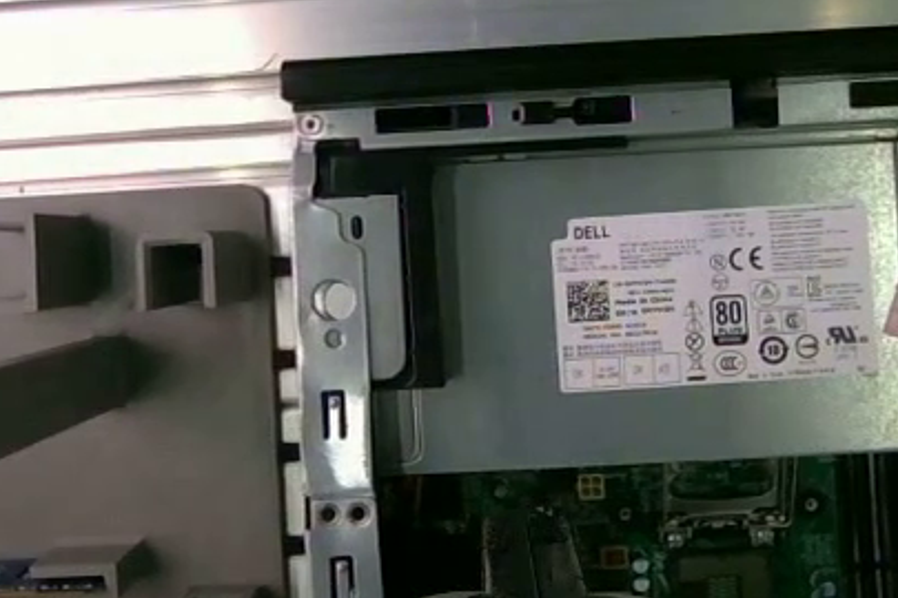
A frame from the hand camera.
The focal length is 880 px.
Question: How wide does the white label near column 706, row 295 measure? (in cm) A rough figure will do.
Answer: ~4 centimetres

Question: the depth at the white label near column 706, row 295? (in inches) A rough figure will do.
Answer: ~8 inches

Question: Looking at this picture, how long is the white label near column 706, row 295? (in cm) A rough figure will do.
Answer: ~8 centimetres

